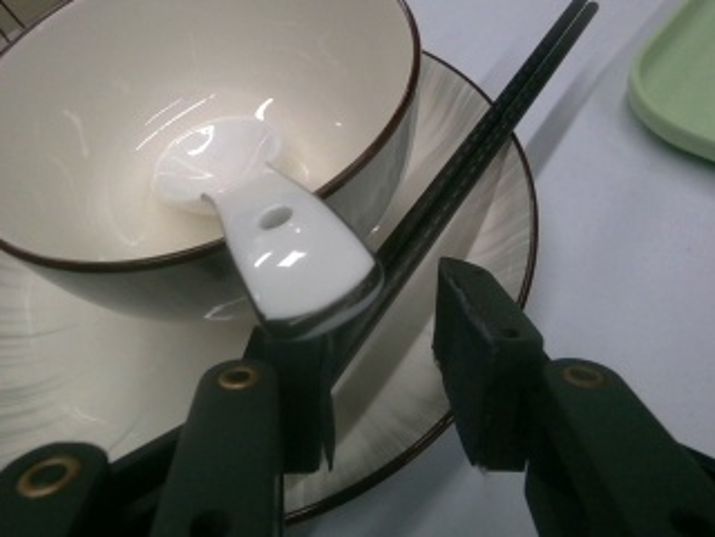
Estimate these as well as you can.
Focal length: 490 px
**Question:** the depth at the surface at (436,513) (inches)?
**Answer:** 5.0 inches

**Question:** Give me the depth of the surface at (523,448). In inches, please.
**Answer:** 3.0 inches

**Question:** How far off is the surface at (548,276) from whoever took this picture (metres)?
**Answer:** 0.160 metres

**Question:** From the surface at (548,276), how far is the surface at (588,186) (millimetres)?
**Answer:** 41 millimetres

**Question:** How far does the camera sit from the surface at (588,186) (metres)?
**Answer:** 0.176 metres

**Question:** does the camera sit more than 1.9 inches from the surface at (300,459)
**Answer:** Yes

